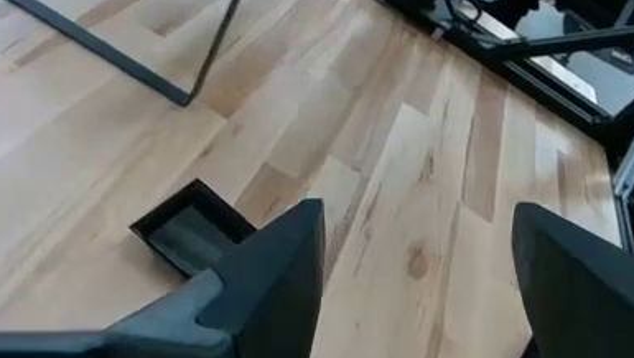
**Note to self: check how much farther the surface at (428, 174) is from the camera than the surface at (331, 353).**
16 centimeters.

**Which one is more in the foreground, the surface at (117, 18) or the surface at (396, 70)?**
The surface at (117, 18).

**Guess how far the surface at (557, 276) is from the lens.**
8 centimeters.

**Is the camera more than 20 centimeters away from the surface at (465, 297)?**
Yes.

**How far does the surface at (405, 268) lie from the point of view of this shot?**
44 centimeters.

**What is the Euclidean distance between the surface at (405, 268) and the surface at (396, 70)?**
28 centimeters.

